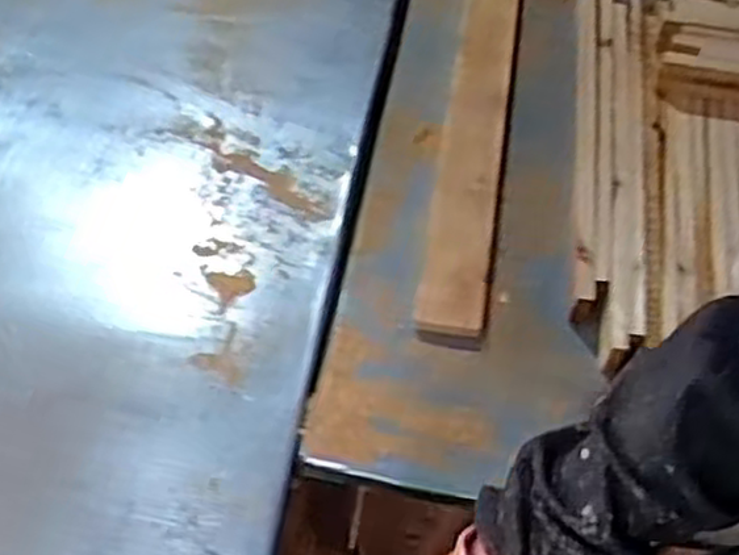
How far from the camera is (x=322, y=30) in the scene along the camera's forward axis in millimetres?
1187

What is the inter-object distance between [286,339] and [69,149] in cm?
36.3

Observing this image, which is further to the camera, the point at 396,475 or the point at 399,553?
the point at 399,553

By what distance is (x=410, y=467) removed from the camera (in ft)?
2.86

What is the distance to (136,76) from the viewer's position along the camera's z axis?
113.2cm

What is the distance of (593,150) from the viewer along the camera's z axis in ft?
3.48

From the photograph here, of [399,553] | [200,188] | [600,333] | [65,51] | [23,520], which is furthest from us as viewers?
[399,553]

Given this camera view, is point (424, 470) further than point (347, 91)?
No

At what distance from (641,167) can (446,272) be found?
255 mm

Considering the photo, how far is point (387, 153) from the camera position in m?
1.06

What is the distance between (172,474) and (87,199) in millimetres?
345

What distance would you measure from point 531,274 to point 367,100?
30.1 cm

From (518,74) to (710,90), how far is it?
22.4 cm

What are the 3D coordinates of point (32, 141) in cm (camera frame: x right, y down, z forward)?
(-39.2, -15.8, 107.1)

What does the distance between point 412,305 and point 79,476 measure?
36.3 cm

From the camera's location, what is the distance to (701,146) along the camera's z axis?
1045mm

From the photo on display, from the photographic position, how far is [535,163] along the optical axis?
1066mm

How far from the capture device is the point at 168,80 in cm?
113.5

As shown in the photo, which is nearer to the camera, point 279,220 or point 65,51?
point 279,220

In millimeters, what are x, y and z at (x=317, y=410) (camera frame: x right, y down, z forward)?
(-50, 129, 895)

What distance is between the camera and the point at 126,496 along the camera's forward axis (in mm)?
842

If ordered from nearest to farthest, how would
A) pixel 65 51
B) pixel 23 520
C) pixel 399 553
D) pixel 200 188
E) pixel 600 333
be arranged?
1. pixel 23 520
2. pixel 600 333
3. pixel 200 188
4. pixel 65 51
5. pixel 399 553

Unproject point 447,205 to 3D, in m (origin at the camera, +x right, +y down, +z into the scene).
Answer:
(0.087, -0.080, 1.031)
